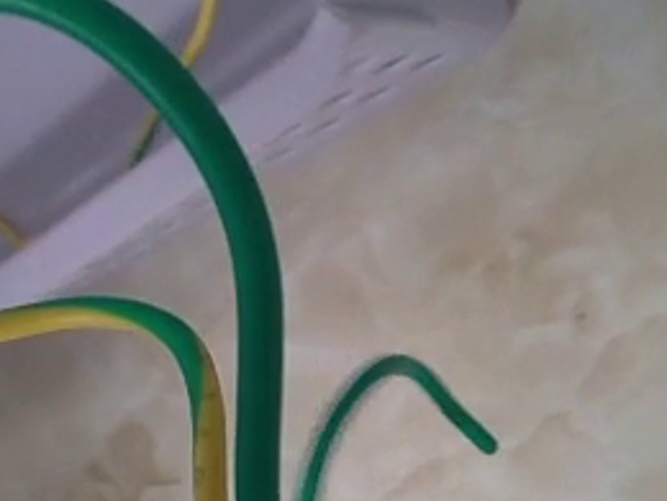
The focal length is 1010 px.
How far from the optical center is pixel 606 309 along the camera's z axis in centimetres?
23.1

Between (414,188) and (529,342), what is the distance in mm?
48

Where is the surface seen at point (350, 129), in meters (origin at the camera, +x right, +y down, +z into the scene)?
(0.004, -0.030, 0.265)

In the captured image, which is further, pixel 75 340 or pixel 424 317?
pixel 75 340

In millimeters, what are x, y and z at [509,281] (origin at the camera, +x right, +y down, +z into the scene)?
(42, 8, 245)

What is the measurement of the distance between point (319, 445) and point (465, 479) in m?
0.042

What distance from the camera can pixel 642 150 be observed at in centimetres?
22.4

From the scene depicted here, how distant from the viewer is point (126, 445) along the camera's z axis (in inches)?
12.98

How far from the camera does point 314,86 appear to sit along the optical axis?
0.169 m

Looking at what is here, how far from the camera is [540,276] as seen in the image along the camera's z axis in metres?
0.240

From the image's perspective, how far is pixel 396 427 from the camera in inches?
10.54

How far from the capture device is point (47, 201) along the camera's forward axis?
13.11 inches

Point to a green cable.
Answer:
[229,168]

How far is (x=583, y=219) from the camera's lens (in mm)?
233

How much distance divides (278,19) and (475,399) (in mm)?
111

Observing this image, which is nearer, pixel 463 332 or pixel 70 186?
pixel 463 332

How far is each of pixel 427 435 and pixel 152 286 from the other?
0.338 ft

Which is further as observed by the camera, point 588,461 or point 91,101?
point 91,101
